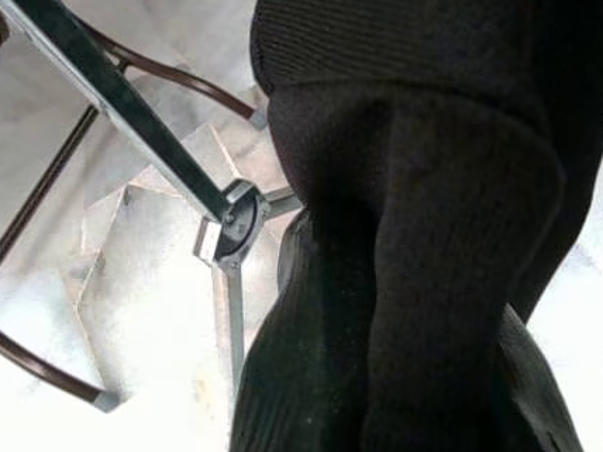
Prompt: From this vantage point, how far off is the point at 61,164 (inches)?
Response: It's roughly 32.3 in from the lens.

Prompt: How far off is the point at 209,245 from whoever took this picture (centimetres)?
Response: Maybe 48.6 cm.

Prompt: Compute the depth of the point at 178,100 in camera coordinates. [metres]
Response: Looks like 0.938 m.

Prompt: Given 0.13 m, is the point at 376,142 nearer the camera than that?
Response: yes

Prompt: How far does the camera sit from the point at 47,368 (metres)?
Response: Roughly 0.756 m from the viewpoint.

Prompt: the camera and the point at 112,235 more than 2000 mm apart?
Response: no

